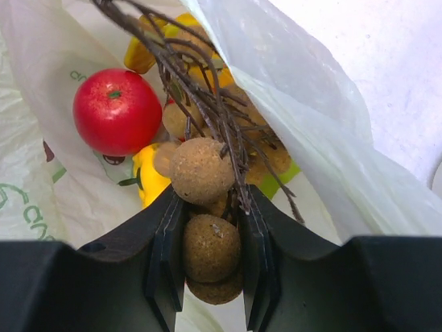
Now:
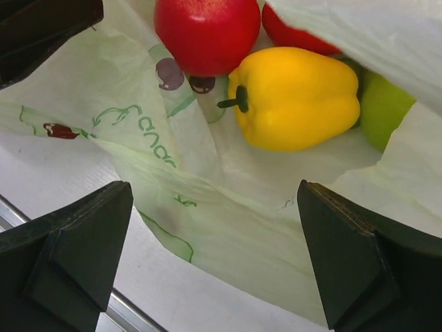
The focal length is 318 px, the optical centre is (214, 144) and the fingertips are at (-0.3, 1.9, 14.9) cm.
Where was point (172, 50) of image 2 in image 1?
[85, 136]
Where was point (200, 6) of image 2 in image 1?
[107, 109]
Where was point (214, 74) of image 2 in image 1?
[121, 155]
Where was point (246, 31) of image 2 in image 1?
[146, 127]
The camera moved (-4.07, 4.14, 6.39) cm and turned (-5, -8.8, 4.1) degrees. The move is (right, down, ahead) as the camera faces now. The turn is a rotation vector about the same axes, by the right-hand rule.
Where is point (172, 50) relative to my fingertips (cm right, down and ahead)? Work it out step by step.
Same point in image 1: (85, 136)
Lens distortion: small
Corrected for the turn = (85, 136) rotated by (5, 8.8, -4.1) degrees = (137, 116)
Parallax in y = 116 − 50 = 66 px
Pixels from centre = 116 − 144 = -28 px
Depth = (focal length × move down − pixels from centre × move ahead) / parallax = (318 × 4.14 − (-28) × 6.39) / 66 = (1316.52 − (-178.92)) / 66 = 1495.44 / 66 = 22.7 cm
Right of the camera = (x − centre x) × depth / focal length = (172 − 214) × 22.7 / 318 = -3.0 cm
Down from the camera = (y − centre y) × depth / focal length = (50 − 144) × 22.7 / 318 = -6.7 cm
From the fingertips = (right, down, depth) − fingertips = (-3.0, -6.7, 22.7) − (-0.3, 1.9, 14.9) = (-2.7, -8.6, 7.8) cm
Between the fingers? no
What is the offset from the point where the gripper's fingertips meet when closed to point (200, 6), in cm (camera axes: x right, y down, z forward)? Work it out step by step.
Same point in image 1: (107, 109)
Lens distortion: small
Corrected for the turn = (107, 109) rotated by (5, 8.8, -4.1) degrees = (155, 88)
Parallax in y = 88 − 6 = 82 px
Pixels from centre = 88 − 144 = -56 px
Depth = (focal length × move down − pixels from centre × move ahead) / parallax = (318 × 4.14 − (-56) × 6.39) / 82 = (1316.52 − (-357.84)) / 82 = 1674.36 / 82 = 20.4 cm
Right of the camera = (x − centre x) × depth / focal length = (200 − 214) × 20.4 / 318 = -0.9 cm
Down from the camera = (y − centre y) × depth / focal length = (6 − 144) × 20.4 / 318 = -8.9 cm
From the fingertips = (right, down, depth) − fingertips = (-0.9, -8.9, 20.4) − (-0.3, 1.9, 14.9) = (-0.6, -10.8, 5.5) cm
Between the fingers? no
